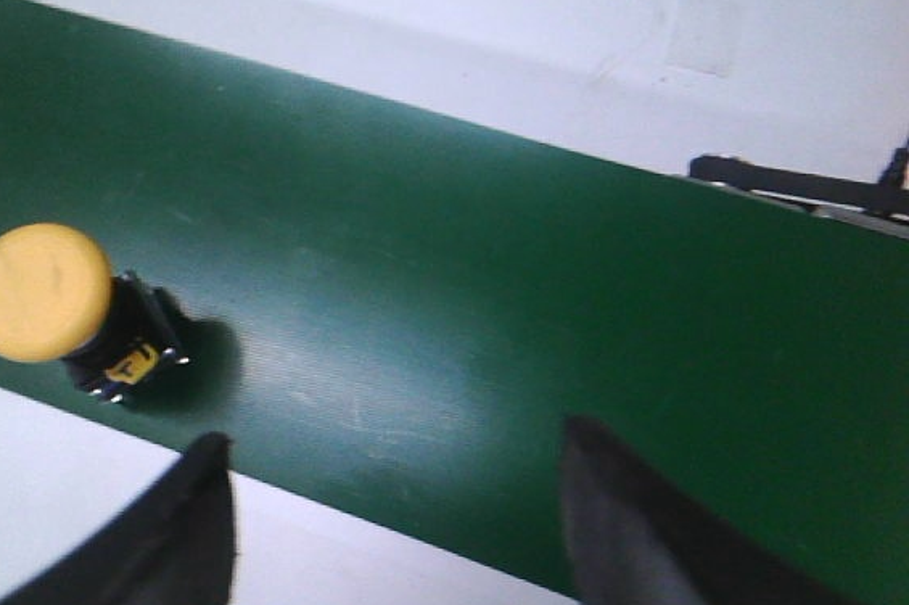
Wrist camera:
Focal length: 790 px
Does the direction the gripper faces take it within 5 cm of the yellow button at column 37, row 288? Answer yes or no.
no

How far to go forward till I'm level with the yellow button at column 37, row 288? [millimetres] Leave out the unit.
92

